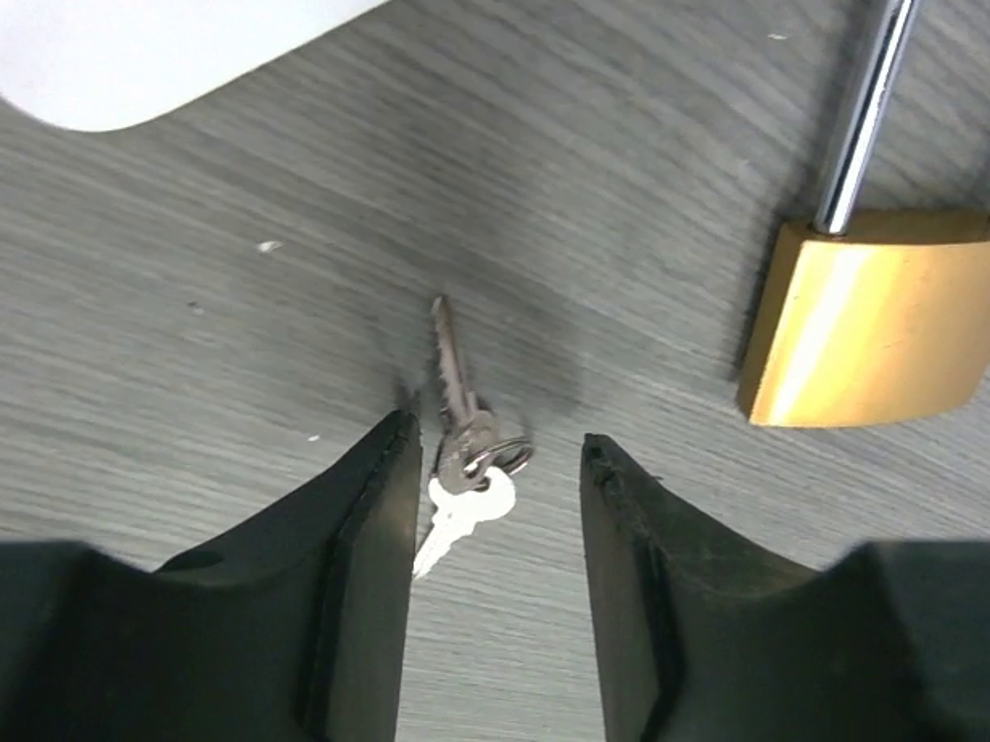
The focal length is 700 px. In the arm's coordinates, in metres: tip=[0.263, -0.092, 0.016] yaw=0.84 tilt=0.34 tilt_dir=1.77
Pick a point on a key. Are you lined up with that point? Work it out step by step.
Key: pixel (475, 507)
Going straight down, the gripper lands at: (495, 421)
Gap right in the image ~ -0.005 m
Gap up in the image ~ -0.026 m
Image right, in the arm's axes = (cos(yaw), sin(yaw)) = (cos(0.84), sin(0.84)) = (0.667, 0.745)
Image up, in the arm's axes = (-sin(yaw), cos(yaw)) = (-0.745, 0.667)
Move = gap right * image right + gap up * image up = -0.005 * (0.667, 0.745) + (-0.026) * (-0.745, 0.667) = (0.016, -0.021) m
New position = tip + move = (0.263, -0.092) + (0.016, -0.021) = (0.279, -0.113) m
Length of the move = sqrt(0.016**2 + (-0.021)**2) = 0.026 m
Lined up (within 0.02 m)? 0.026 >= 0.02, so no
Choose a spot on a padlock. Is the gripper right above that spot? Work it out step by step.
Padlock: pixel (899, 284)
Going straight down, the gripper lands at: (495, 421)
Gap right in the image ~ 0.076 m
Gap up in the image ~ 0.036 m
Image right, in the arm's axes = (cos(yaw), sin(yaw)) = (cos(0.84), sin(0.84)) = (0.667, 0.745)
Image up, in the arm's axes = (-sin(yaw), cos(yaw)) = (-0.745, 0.667)
Move = gap right * image right + gap up * image up = 0.076 * (0.667, 0.745) + 0.036 * (-0.745, 0.667) = (0.024, 0.081) m
New position = tip + move = (0.263, -0.092) + (0.024, 0.081) = (0.287, -0.011) m
Length of the move = sqrt(0.024**2 + 0.081**2) = 0.084 m
Lined up (within 0.02 m)? 0.084 >= 0.02, so no
